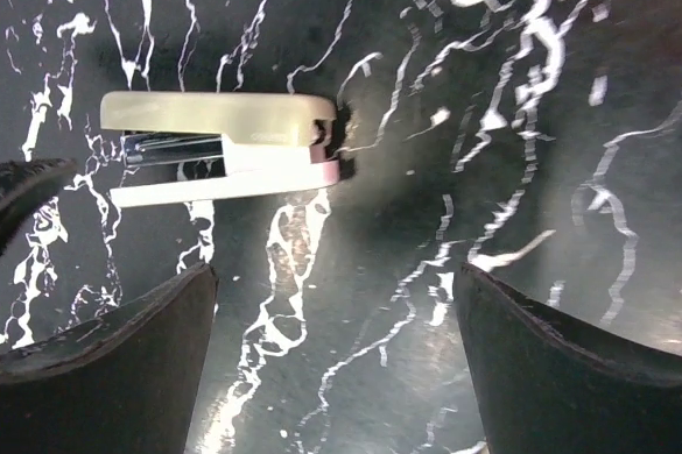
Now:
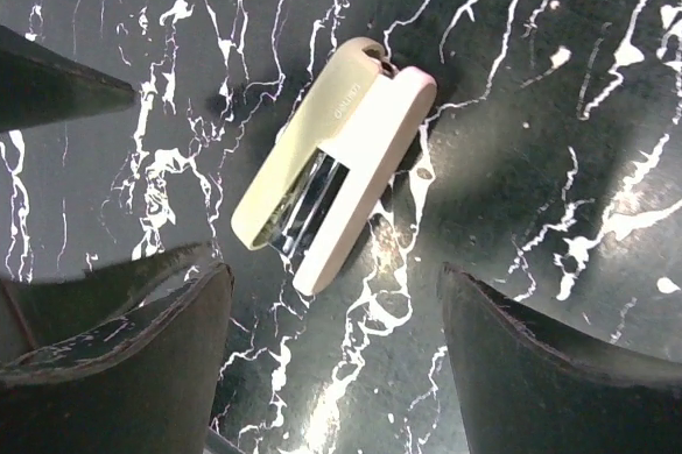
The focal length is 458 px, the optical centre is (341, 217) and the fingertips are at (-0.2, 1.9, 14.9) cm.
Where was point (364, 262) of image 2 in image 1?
[262, 287]
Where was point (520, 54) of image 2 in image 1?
[406, 110]
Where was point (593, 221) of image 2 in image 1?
[463, 259]
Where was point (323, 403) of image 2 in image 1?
[218, 421]
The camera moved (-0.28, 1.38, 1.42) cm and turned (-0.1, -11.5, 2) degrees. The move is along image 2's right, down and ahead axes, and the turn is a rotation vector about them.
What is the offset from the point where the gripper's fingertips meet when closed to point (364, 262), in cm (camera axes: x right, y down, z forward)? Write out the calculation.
In image 1: (262, 287)
Lens distortion: small
Without the rotation = (262, 287) rotated by (0.1, 11.5, -2) degrees = (357, 286)
Shift in y = 286 - 262 = 24 px
Pixels from centre = 286 - 217 = 69 px
Depth = (focal length * move down - pixels from centre * move ahead) / shift = (458 * 1.38 - 69 * 1.42) / 24 = (632.04 - 97.98) / 24 = 534.06 / 24 = 22.3 cm
Right of the camera = (x - centre x) * depth / focal length = (364 - 341) * 22.3 / 458 = 1.1 cm
Down from the camera = (y - centre y) * depth / focal length = (262 - 217) * 22.3 / 458 = 2.2 cm
From the fingertips = (right, down, depth) - fingertips = (1.1, 2.2, 22.3) - (-0.2, 1.9, 14.9) = (1.3, 0.3, 7.4) cm
If I closed now, would that point be between the fingertips? no
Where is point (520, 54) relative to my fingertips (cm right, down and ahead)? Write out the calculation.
In image 1: (406, 110)
Lens distortion: small
Without the rotation = (406, 110) rotated by (0.1, 11.5, -2) degrees = (500, 100)
Shift in y = 100 - 54 = 46 px
Pixels from centre = 100 - 217 = -117 px
Depth = (focal length * move down - pixels from centre * move ahead) / shift = (458 * 1.38 - (-117) * 1.42) / 46 = (632.04 - (-166.14)) / 46 = 798.18 / 46 = 17.4 cm
Right of the camera = (x - centre x) * depth / focal length = (520 - 341) * 17.4 / 458 = 6.8 cm
Down from the camera = (y - centre y) * depth / focal length = (54 - 217) * 17.4 / 458 = -6.2 cm
From the fingertips = (right, down, depth) - fingertips = (6.8, -6.2, 17.4) - (-0.2, 1.9, 14.9) = (7.0, -8.1, 2.5) cm
If I closed now, would that point be between the fingertips? no
